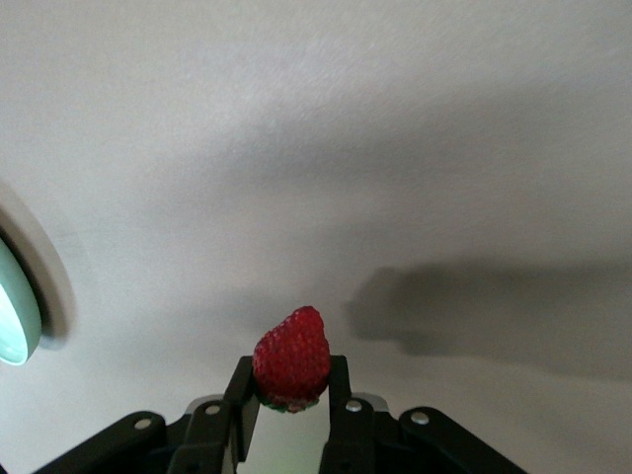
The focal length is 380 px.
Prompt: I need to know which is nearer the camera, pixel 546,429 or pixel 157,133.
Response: pixel 546,429

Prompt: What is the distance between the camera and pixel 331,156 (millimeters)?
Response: 154 millimeters

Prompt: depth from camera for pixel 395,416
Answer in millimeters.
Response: 200 millimeters

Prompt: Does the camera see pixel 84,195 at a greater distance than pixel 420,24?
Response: yes

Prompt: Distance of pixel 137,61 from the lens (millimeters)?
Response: 181 millimeters

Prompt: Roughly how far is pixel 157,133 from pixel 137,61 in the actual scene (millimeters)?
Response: 34 millimeters

